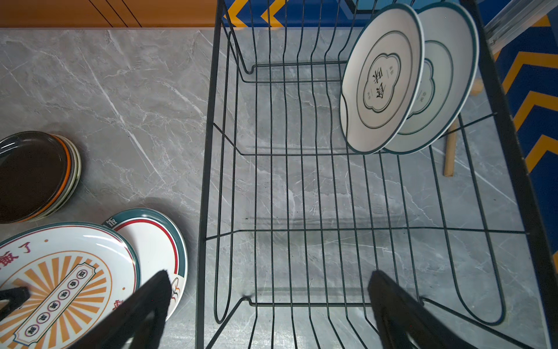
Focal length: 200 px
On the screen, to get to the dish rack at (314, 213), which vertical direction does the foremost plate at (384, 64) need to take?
down

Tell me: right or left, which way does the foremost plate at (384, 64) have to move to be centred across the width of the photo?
left

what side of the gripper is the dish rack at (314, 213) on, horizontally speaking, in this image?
right

